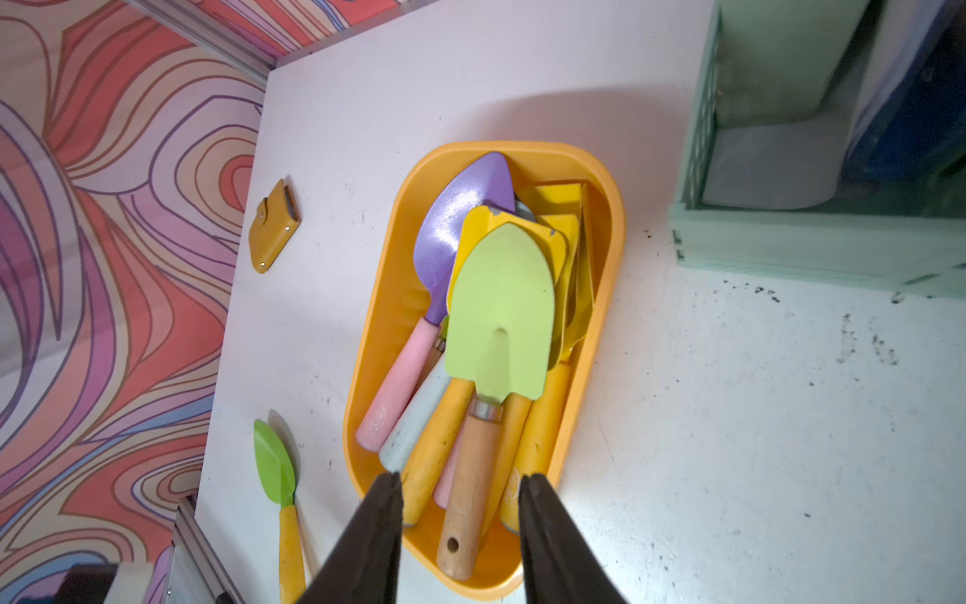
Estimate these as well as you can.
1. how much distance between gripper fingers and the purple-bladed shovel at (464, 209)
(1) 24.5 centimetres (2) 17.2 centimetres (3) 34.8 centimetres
2
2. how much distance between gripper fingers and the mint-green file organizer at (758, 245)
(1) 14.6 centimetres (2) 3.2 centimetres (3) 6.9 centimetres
1
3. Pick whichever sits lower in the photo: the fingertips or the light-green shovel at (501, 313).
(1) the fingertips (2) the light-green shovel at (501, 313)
1
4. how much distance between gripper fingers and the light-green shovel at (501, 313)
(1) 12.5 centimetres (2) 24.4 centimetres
1
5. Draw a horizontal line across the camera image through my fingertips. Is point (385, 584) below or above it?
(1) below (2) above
1
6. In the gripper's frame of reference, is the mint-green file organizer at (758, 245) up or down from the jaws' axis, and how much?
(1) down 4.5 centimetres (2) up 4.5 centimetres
2
